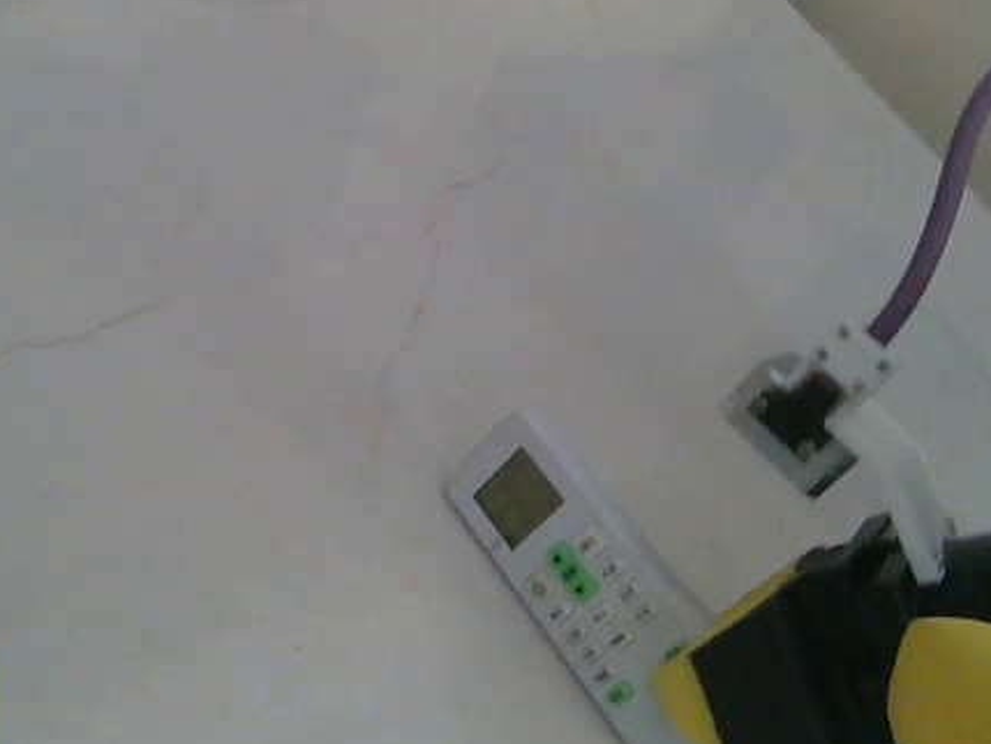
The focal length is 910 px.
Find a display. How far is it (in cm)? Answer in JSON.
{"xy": [518, 495], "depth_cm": 35.2}
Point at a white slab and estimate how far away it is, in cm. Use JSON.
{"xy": [123, 264], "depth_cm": 39.2}
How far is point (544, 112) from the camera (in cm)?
56.9
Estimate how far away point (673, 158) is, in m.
0.58
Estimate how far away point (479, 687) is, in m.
0.33
